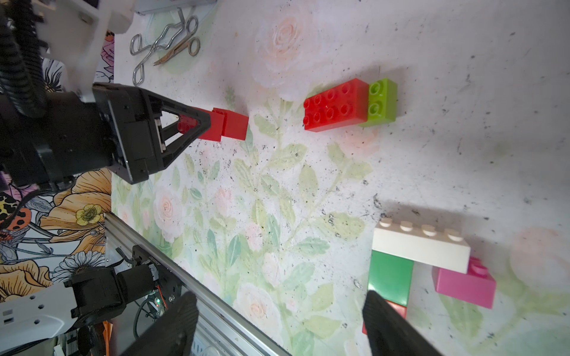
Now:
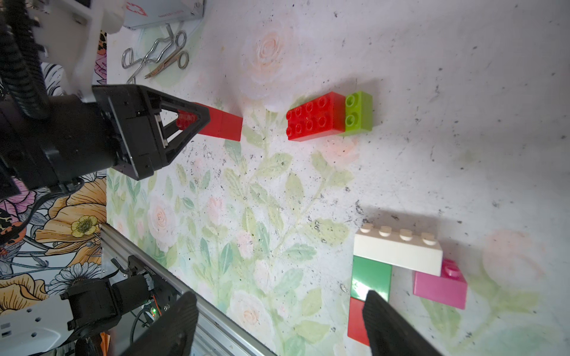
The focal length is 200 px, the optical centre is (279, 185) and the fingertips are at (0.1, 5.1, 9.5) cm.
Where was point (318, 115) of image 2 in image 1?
[340, 103]
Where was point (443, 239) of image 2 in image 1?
[467, 236]
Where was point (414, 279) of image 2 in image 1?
[437, 276]
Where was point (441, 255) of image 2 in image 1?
[468, 252]
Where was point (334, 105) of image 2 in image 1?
[357, 92]
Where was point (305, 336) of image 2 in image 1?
[315, 331]
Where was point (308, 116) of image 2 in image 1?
[329, 104]
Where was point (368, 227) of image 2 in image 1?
[388, 222]
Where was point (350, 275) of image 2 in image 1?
[367, 271]
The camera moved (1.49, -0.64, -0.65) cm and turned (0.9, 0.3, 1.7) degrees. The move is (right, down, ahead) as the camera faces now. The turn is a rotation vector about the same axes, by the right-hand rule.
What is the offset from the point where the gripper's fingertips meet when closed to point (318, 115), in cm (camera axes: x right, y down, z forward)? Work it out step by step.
Match in image 1: (340, 103)
Lens distortion: small
Corrected for the turn = (340, 103) rotated by (-0.9, -0.3, -1.7) degrees = (336, 105)
Disparity in x = 336 - 318 = 18 px
Pixels from centre = 336 - 279 = 57 px
Depth = (focal length · move right - pixels from centre · move ahead) / disparity = (200 · 1.49 - 57 · (-0.65)) / 18 = (298 - (-37.05)) / 18 = 335.05 / 18 = 18.6 cm
Right of the camera ≈ 3.6 cm
Down from the camera ≈ -6.1 cm
From the fingertips = (right, down, depth) - fingertips = (3.6, -6.1, 18.6) - (0.1, 5.1, 9.5) = (3.5, -11.2, 9.1) cm
Between the fingers? no
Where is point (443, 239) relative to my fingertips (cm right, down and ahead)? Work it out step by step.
Match in image 1: (467, 236)
Lens distortion: small
Corrected for the turn = (467, 236) rotated by (-0.9, -0.3, -1.7) degrees = (467, 234)
Disparity in x = 467 - 443 = 24 px
Pixels from centre = 467 - 279 = 188 px
Depth = (focal length · move right - pixels from centre · move ahead) / disparity = (200 · 1.49 - 188 · (-0.65)) / 24 = (298 - (-122.2)) / 24 = 420.2 / 24 = 17.5 cm
Right of the camera ≈ 14.4 cm
Down from the camera ≈ 4.4 cm
From the fingertips = (right, down, depth) - fingertips = (14.4, 4.4, 17.5) - (0.1, 5.1, 9.5) = (14.3, -0.7, 8.0) cm
Between the fingers? no
